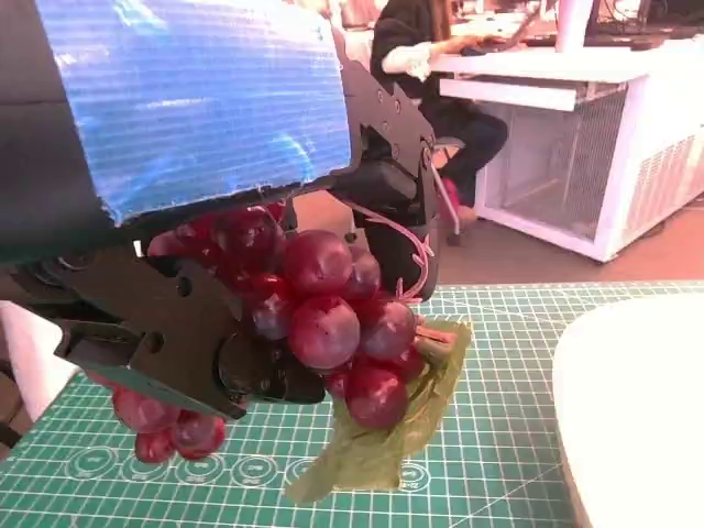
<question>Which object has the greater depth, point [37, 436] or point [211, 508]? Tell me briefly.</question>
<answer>point [37, 436]</answer>
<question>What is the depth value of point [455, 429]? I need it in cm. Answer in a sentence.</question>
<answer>I'd say 24.9 centimetres.</answer>
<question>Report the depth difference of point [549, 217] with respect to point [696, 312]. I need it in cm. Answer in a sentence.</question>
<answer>It's 136.7 centimetres farther away.</answer>
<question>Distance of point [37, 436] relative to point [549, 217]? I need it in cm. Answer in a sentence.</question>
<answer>It's about 167.7 centimetres.</answer>
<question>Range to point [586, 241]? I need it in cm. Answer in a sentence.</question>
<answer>The camera is 155.0 centimetres from point [586, 241].</answer>
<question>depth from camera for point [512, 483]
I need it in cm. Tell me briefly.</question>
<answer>About 21.8 centimetres.</answer>
